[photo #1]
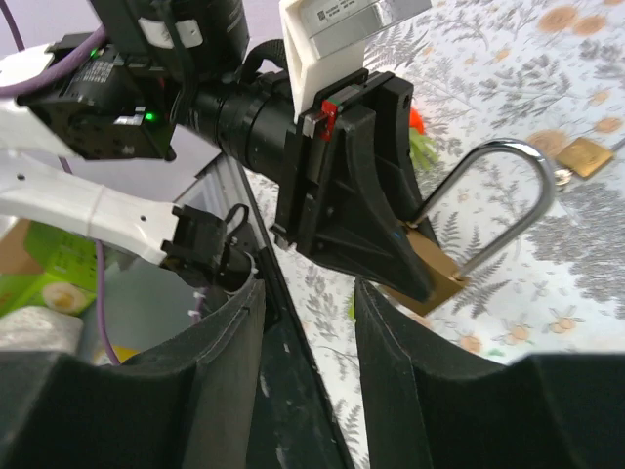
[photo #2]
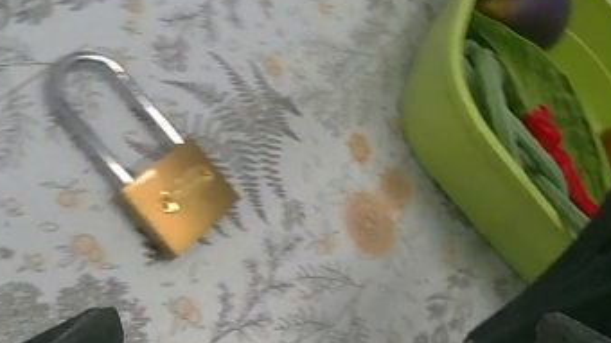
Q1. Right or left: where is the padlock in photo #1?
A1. right

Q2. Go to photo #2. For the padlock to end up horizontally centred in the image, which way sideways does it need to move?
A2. right

